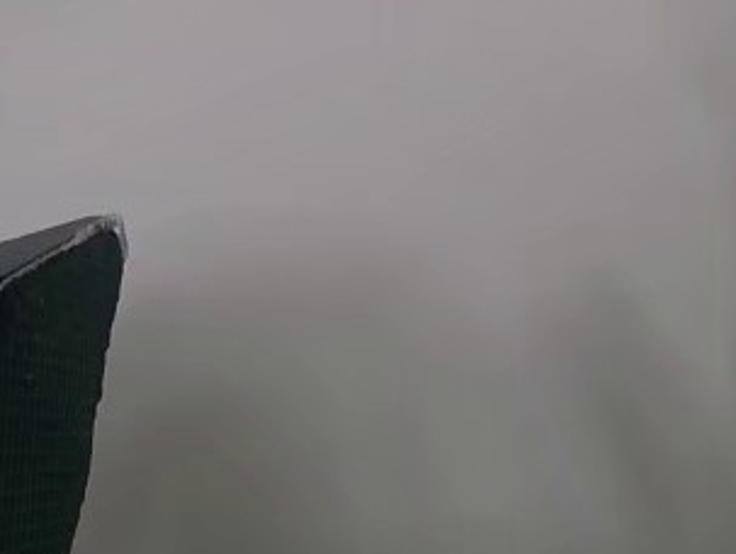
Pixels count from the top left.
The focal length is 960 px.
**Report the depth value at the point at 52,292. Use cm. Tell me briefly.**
The depth at the point at 52,292 is 8.4cm.

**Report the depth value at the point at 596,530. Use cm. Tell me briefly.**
The depth at the point at 596,530 is 12.9cm.

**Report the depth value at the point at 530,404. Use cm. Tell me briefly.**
The depth at the point at 530,404 is 14.2cm.

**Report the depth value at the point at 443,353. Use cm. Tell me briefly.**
The depth at the point at 443,353 is 14.8cm.

